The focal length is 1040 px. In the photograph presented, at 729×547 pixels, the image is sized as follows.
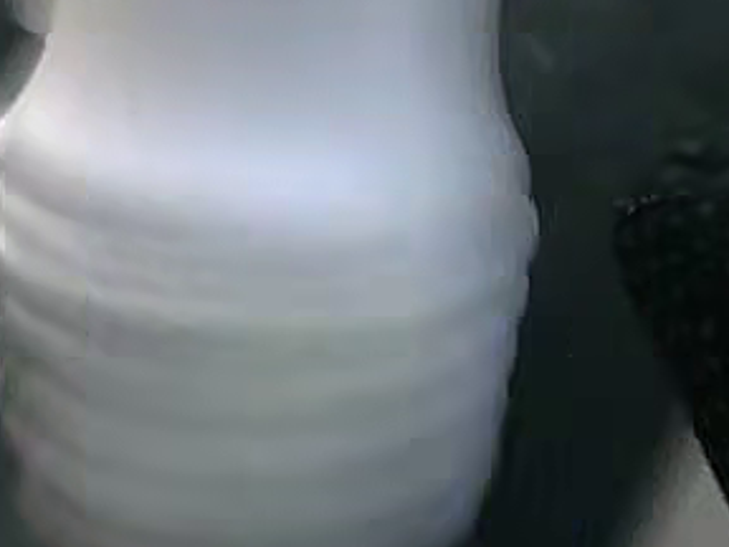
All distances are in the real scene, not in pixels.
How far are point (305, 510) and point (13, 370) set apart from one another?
0.090 ft

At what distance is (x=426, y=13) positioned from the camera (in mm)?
81

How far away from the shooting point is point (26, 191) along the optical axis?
0.265 ft

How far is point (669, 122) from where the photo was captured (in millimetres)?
361

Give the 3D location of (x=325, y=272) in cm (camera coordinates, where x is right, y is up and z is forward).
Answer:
(-0.3, 0.0, 7.9)

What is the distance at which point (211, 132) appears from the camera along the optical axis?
0.077 metres

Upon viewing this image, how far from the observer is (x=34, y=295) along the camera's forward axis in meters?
0.081

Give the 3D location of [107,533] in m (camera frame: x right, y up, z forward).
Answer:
(-0.022, -0.022, 0.089)

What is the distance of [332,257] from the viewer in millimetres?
79

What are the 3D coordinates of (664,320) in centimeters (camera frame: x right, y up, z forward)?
(2.6, -0.4, 9.4)

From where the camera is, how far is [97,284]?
0.079m

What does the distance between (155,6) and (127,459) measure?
37 millimetres

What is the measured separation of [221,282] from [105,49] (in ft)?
0.067

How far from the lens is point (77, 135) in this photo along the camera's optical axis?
0.260 ft

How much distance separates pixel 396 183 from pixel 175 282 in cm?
1.9

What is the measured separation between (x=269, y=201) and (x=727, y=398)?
4.0cm

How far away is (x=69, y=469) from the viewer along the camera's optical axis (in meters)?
0.087

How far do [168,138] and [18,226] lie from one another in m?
0.015
